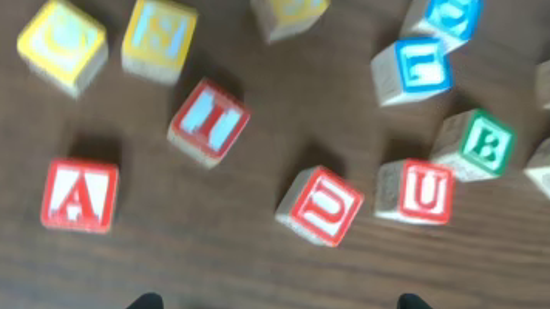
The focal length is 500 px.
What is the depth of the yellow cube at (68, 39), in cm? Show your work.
Physical size: about 3.4 cm
Opposite edges: (42, 75), (87, 15)
Size in the image = sqrt((87 - 42)^2 + (75 - 15)^2) = 75 px
Distance = focal length * physical size / size in the image = 500 * 3.4 / 75 = 22.7 cm
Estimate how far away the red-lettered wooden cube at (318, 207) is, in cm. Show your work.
Physical size: about 3.4 cm
Opposite edges: (302, 235), (338, 177)
Size in the image = sqrt((338 - 302)^2 + (235 - 177)^2) = 68 px
Distance = focal length * physical size / size in the image = 500 * 3.4 / 68 = 25.0 cm
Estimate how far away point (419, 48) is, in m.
0.28
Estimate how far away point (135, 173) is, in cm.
26.0
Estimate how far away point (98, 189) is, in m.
0.23
